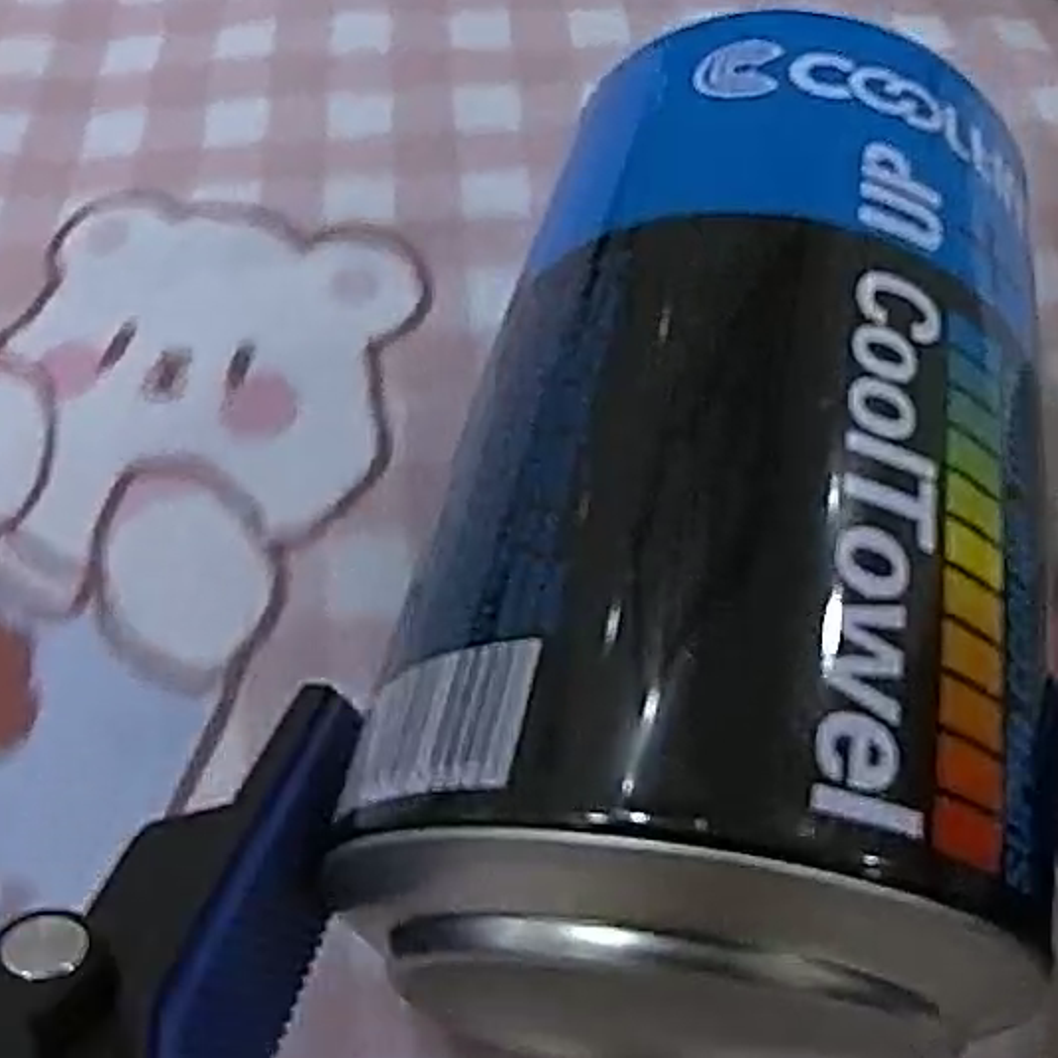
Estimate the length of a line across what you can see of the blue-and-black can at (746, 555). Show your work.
Actual span ~ 5.5 cm
Opposite edges: (426, 555), (1043, 555)
Span in the image = 1043 - 426 = 617 px
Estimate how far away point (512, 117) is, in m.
0.221
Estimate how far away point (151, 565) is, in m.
0.157
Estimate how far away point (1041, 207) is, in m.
0.227
